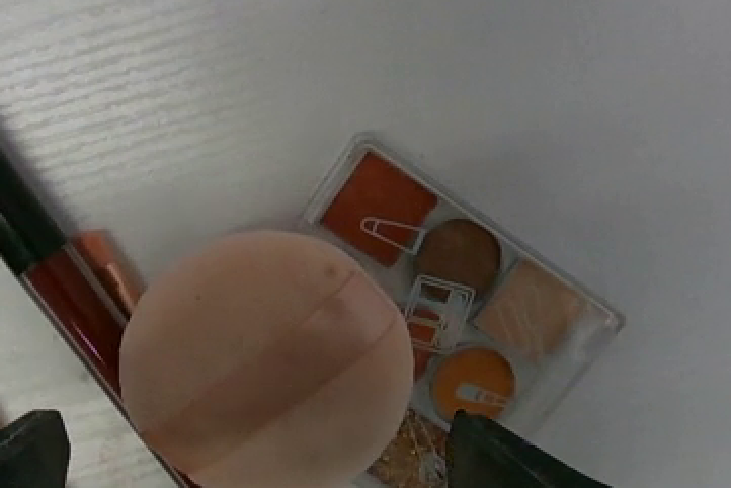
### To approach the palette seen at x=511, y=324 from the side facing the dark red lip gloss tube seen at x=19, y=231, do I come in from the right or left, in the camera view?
Left.

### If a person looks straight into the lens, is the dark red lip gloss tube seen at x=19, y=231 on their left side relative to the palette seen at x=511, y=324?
No.

